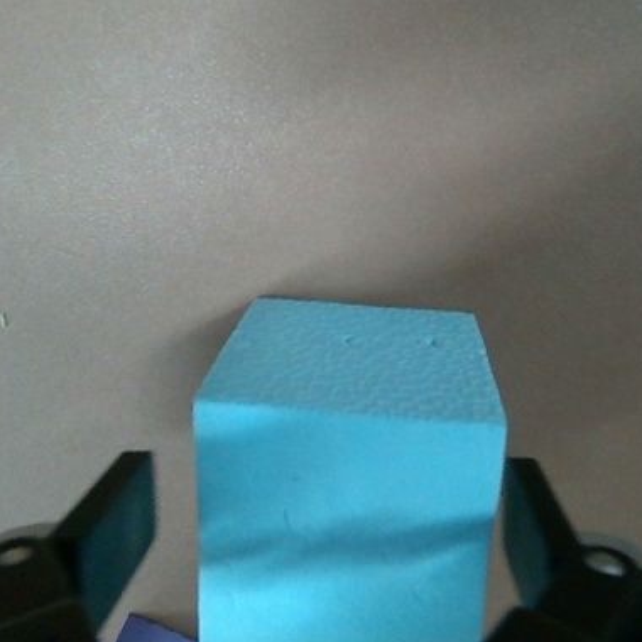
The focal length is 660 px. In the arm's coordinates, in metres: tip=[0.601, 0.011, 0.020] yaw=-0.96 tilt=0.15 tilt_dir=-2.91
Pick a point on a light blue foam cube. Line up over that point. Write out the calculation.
Light blue foam cube: at (352, 426)
Going straight down, the gripper lands at: (329, 494)
Error right in the picture ~ 0.009 m
Error up in the picture ~ 0.038 m
Picture right, in the arm's axes = (cos(yaw), sin(yaw)) = (cos(-0.96), sin(-0.96)) = (0.574, -0.819)
Picture up, in the arm's axes = (-sin(yaw), cos(yaw)) = (0.819, 0.574)
Move = error right * picture right + error up * picture up = 0.009 * (0.574, -0.819) + 0.038 * (0.819, 0.574) = (0.036, 0.014) m
New position = tip + move = (0.601, 0.011) + (0.036, 0.014) = (0.637, 0.025) m
Length of the move = sqrt(0.036**2 + 0.014**2) = 0.039 m
Already lined up (within 0.02 m)? 0.039 >= 0.02, so no
